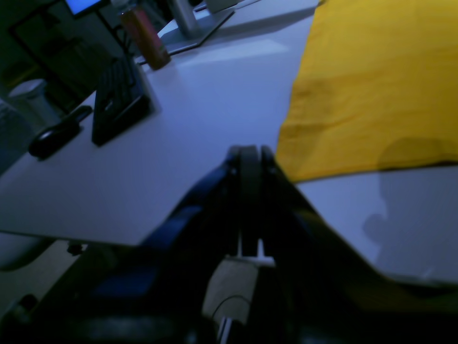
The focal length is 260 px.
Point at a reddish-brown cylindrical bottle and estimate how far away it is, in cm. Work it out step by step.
Pixel: (144, 35)
Edge pixels: (131, 37), (152, 25)
Size in the image = √((152 - 131)² + (37 - 25)²) = 24 px
Actual size ≈ 5.5 cm
Distance = focal length × actual size / size in the image = 260 × 5.5 / 24 = 59.6 cm
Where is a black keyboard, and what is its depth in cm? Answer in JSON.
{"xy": [119, 100], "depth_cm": 47.7}
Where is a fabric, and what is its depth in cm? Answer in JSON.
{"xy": [415, 87], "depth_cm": 24.4}
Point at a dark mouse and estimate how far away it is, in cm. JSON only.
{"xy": [55, 136], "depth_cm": 52.0}
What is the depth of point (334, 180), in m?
0.213
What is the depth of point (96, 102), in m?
0.553
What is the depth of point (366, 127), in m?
0.235
